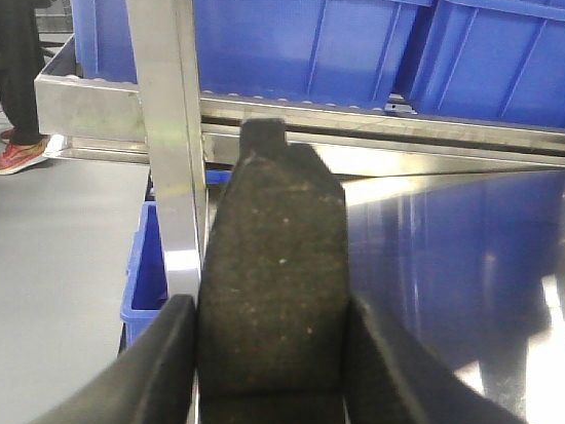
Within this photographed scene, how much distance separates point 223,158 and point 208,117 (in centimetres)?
6.1

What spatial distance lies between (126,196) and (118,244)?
312 millimetres

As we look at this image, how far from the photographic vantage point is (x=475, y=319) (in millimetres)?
453

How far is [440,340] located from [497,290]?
9.7cm

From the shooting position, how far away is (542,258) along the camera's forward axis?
1.741 ft

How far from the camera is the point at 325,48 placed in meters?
0.700

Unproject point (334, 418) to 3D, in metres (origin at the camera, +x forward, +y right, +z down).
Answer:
(0.117, 0.012, 0.047)

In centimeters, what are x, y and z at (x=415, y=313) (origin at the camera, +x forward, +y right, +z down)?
(45.8, 11.8, 9.0)

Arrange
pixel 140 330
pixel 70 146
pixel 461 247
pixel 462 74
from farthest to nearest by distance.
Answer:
pixel 140 330 > pixel 462 74 > pixel 70 146 > pixel 461 247

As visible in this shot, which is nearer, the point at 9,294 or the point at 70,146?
the point at 70,146

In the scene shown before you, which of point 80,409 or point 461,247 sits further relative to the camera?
point 461,247

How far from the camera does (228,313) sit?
107mm

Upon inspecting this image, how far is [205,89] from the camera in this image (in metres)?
0.720

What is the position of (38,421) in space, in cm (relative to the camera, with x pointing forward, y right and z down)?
(6.8, -3.2, 2.8)

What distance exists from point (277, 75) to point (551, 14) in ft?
1.183

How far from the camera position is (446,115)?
73.8 centimetres

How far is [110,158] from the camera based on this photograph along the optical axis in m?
0.654

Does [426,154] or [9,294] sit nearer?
[426,154]

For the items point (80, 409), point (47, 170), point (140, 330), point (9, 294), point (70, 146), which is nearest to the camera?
point (80, 409)

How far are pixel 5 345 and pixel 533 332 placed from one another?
138.0 centimetres

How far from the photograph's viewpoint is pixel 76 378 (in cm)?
131.5

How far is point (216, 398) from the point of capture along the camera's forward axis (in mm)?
114

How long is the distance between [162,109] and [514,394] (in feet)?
1.428
